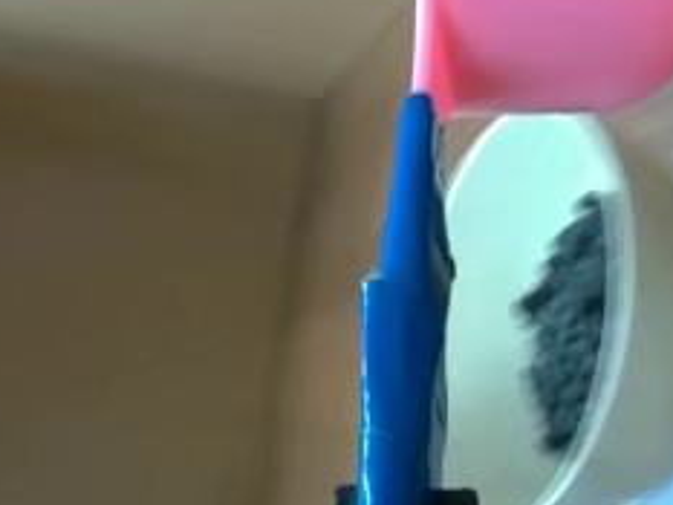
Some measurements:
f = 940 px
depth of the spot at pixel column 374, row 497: 3.1 inches
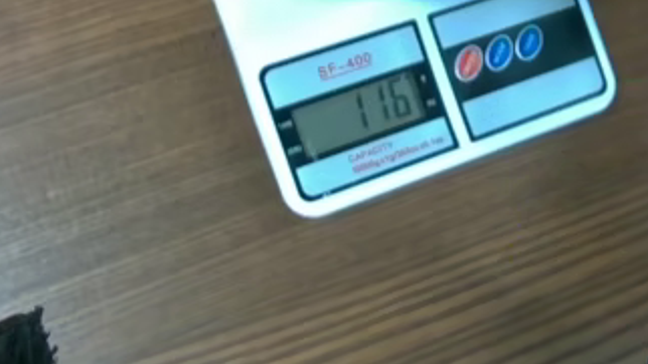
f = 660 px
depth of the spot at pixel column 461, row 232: 10.9 inches
